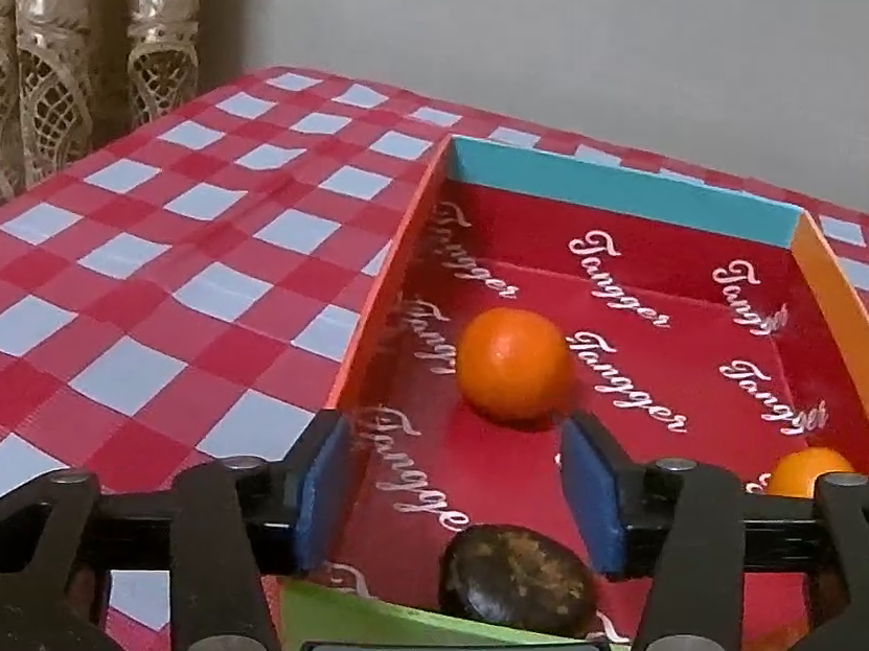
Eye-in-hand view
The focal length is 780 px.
the mandarin seen at (510,363) width across - 4cm
larger camera distance the red box seen at (855,324) or the dark fruit seen at (515,574) - the red box
